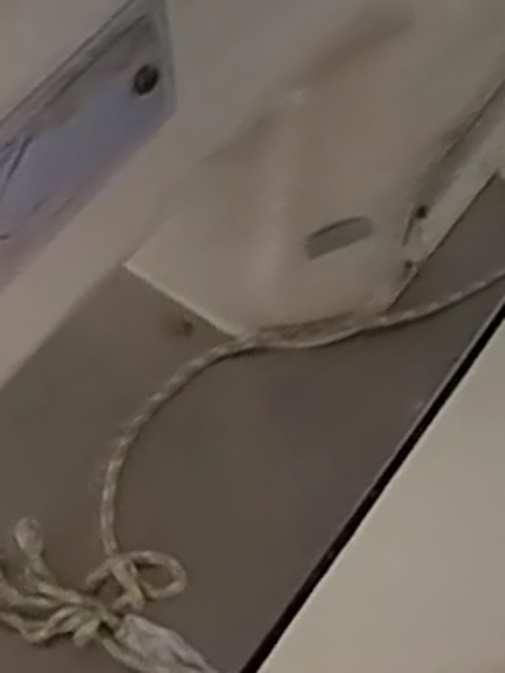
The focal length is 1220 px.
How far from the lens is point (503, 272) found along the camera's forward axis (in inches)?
14.93

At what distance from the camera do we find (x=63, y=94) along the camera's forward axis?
151mm

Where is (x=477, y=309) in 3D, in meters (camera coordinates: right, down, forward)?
(0.066, -0.007, 0.371)

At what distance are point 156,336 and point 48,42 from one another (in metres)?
0.220

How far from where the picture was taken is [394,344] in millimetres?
372

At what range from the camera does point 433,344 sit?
0.369 metres

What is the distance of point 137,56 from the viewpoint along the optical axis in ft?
0.524

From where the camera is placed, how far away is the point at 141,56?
0.160 metres

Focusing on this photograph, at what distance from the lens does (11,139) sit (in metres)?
0.147

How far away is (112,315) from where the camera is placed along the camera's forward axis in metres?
0.360

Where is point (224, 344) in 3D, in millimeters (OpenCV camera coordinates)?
(-8, 3, 353)

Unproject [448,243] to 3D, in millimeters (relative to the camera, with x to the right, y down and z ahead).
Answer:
(59, -27, 380)

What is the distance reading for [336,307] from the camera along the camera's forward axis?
14.39 inches
